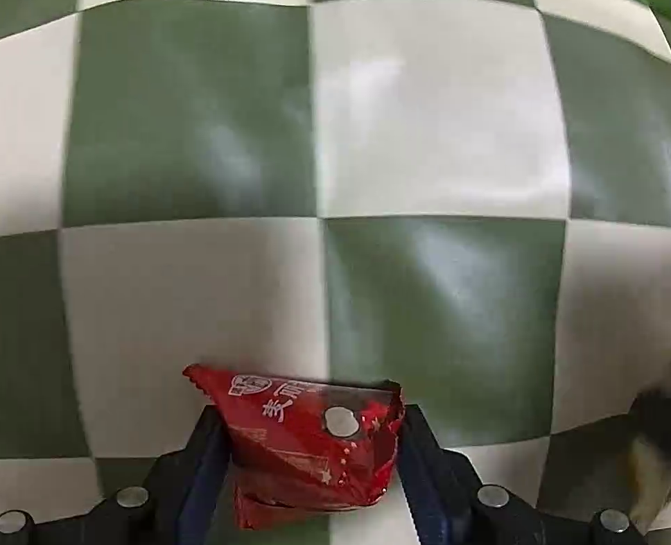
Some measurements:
What's the length of the vector from the spot at column 568, row 177 to the spot at column 520, row 300, in mm? Digits only.
45
What's the length of the vector from the spot at column 486, row 128 to the spot at column 359, row 309, in mm? Digits only.
67
What's the length of the vector from the spot at column 613, row 70 to the spot at column 417, row 276, in mm? Digits only.
118
What's the camera depth reading for the spot at column 613, row 70, in mm? Digits only.
127
Please report the distance between the lens and the spot at column 568, row 177. Report lengths in mm. Digits only.
123
How far into the scene is the spot at column 486, row 128, counting from the camera, in mm? Digits only.
120
Give me the range from the camera to the spot at column 359, row 309. Report lengths in mm. Digits only.
117
